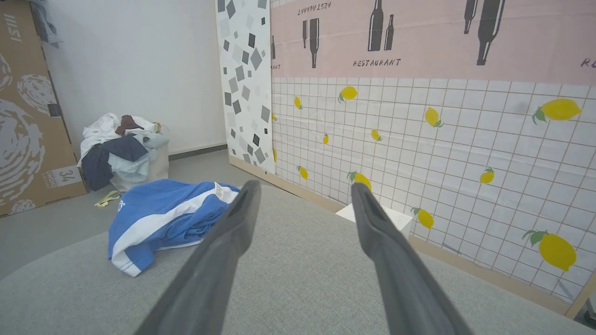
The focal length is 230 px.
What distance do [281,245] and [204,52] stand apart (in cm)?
191.8

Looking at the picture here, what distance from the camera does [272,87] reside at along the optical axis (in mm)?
1202

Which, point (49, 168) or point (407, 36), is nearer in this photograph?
point (407, 36)

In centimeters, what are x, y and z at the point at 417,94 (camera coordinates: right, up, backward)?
(38.3, 22.8, -72.7)

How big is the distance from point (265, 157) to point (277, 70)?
0.514 meters

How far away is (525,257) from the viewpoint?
0.615 meters

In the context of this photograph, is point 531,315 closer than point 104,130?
Yes

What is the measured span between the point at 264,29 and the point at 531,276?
1386 millimetres

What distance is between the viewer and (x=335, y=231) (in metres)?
0.395

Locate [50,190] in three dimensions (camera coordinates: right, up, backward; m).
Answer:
(-1.394, -0.142, -1.239)

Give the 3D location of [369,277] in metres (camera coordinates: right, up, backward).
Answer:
(0.092, -0.144, -0.295)

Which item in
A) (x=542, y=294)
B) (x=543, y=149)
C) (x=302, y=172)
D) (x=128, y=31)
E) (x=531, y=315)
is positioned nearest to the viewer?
(x=531, y=315)

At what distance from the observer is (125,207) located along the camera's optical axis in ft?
1.111

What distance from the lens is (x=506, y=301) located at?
266mm

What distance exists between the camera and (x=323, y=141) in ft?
3.449

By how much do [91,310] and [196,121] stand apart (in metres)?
1.866

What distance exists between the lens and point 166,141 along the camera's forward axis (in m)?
1.414

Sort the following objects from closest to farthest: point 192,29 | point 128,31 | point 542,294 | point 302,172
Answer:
point 542,294
point 302,172
point 128,31
point 192,29

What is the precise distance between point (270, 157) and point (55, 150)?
118.2 cm

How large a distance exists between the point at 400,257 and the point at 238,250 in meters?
0.054

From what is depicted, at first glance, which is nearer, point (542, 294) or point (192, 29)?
point (542, 294)

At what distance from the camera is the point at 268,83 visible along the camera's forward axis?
3.979 ft

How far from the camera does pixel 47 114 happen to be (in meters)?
1.148
